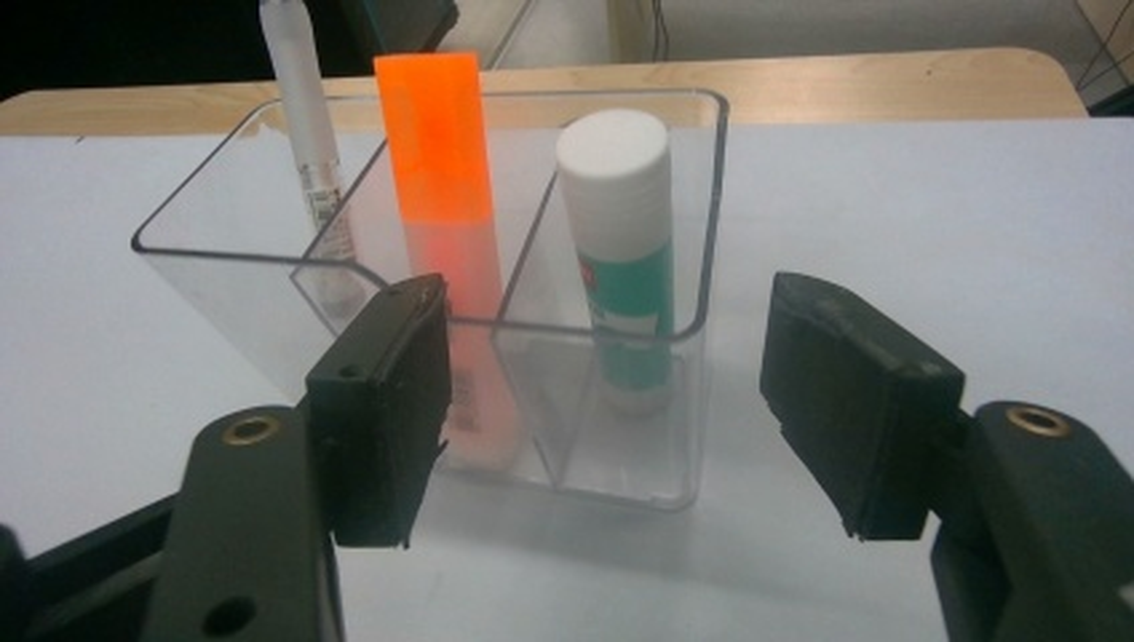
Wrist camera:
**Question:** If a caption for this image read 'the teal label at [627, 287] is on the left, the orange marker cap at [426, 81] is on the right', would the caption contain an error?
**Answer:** yes

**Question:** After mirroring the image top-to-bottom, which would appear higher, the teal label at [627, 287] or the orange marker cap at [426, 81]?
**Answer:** the teal label

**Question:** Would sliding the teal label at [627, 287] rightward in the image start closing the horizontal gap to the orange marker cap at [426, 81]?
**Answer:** no

